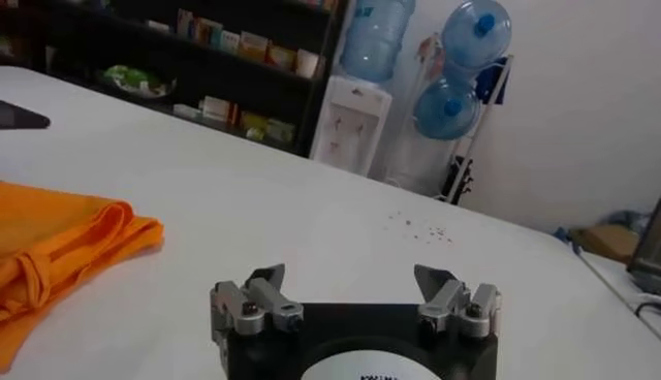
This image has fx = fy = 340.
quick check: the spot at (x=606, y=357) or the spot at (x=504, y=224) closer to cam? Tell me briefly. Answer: The spot at (x=606, y=357) is in front.
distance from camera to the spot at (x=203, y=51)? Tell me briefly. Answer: I'd say 187.8 cm.
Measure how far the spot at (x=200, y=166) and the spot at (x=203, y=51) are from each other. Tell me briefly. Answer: roughly 162.6 cm
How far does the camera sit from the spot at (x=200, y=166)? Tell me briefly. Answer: That's 53.0 cm.
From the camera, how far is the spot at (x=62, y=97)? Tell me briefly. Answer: It's 63.0 cm away.
